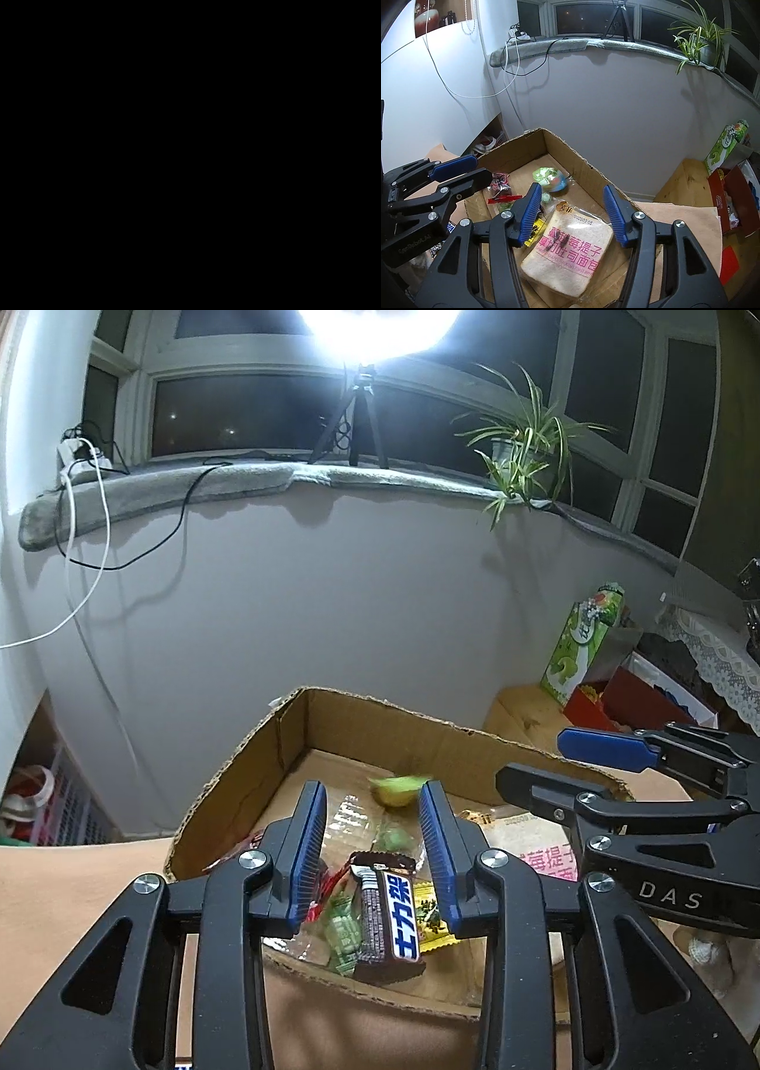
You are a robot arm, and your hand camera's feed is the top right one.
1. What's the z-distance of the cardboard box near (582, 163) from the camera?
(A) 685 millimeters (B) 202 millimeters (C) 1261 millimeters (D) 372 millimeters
B
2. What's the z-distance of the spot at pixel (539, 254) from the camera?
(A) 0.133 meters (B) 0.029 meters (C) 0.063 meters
A
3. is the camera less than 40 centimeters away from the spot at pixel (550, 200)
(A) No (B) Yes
B
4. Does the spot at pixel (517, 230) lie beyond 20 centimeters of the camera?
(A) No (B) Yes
A
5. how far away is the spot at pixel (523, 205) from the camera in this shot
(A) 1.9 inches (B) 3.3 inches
B
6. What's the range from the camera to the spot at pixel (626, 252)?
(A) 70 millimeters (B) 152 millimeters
B
